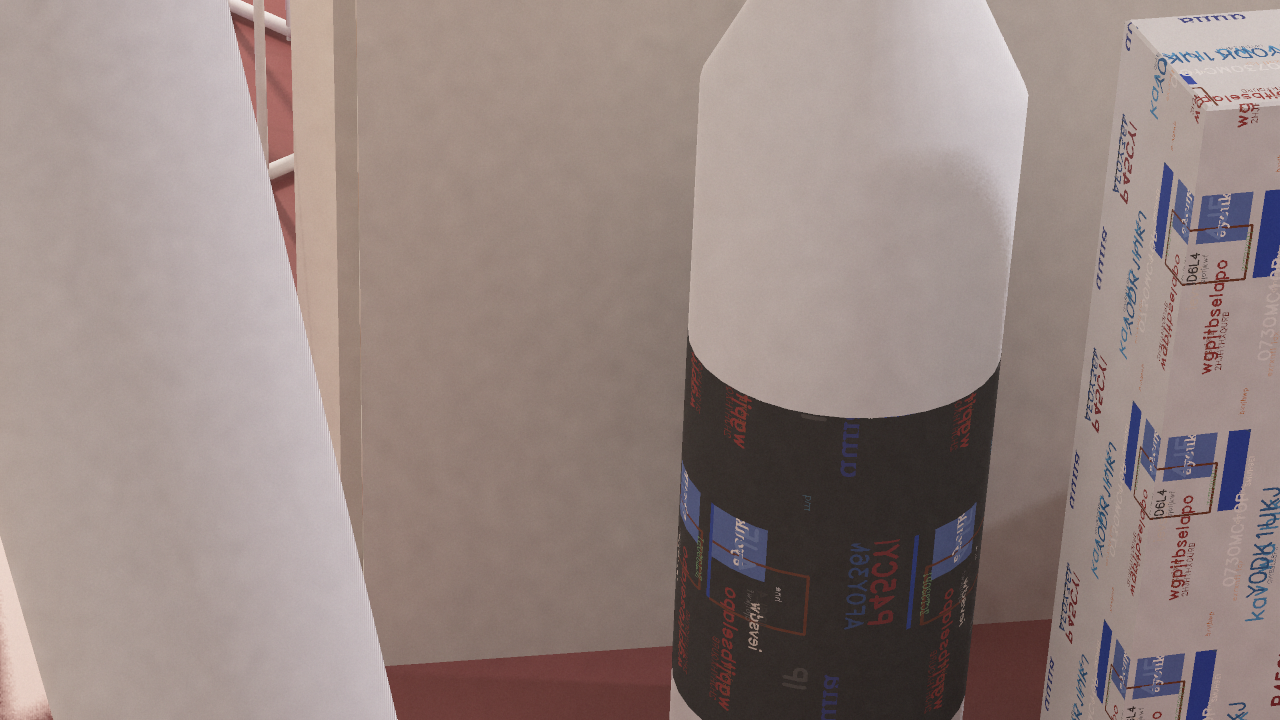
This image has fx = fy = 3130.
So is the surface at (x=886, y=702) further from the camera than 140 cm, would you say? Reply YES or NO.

NO.

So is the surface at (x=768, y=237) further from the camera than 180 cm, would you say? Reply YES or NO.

NO.

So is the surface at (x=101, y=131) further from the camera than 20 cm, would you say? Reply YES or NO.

YES.

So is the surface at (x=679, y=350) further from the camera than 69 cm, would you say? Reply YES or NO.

YES.

